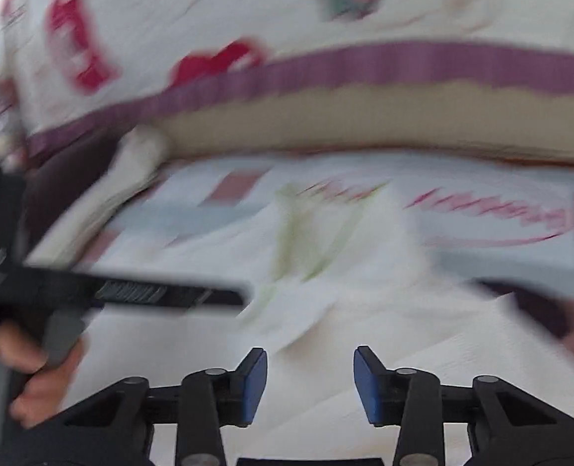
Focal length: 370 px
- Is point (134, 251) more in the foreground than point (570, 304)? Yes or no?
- no
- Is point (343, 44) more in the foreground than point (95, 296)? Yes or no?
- no
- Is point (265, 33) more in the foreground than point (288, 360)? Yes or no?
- no
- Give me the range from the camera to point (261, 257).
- about 0.313 m
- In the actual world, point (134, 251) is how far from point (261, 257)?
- about 0.234 m
